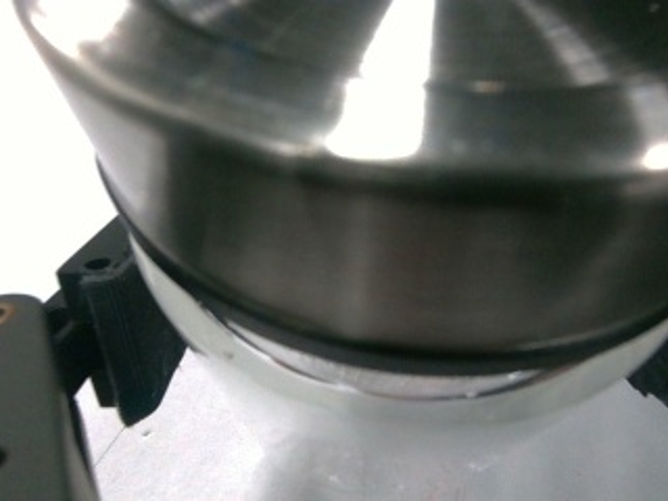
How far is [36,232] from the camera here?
21.3 cm

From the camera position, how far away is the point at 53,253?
207mm

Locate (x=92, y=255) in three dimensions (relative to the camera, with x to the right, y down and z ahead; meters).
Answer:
(-0.043, 0.001, 0.082)

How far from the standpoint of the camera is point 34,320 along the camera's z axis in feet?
0.232

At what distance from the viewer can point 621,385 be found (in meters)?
0.173

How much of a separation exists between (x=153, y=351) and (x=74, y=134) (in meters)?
0.210

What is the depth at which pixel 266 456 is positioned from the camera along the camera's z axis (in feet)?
0.524

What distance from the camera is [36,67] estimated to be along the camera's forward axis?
281 millimetres

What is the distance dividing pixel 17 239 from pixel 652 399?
278 millimetres

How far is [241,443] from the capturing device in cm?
16.2

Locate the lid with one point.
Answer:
(416,239)

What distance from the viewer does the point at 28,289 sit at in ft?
0.647

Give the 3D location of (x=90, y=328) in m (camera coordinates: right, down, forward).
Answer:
(-0.042, 0.014, 0.080)

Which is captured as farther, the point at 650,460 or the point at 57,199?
the point at 57,199

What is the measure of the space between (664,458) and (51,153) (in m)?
0.307

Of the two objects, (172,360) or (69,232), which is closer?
(172,360)

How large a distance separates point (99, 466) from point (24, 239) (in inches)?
4.44

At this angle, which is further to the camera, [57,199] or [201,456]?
[57,199]
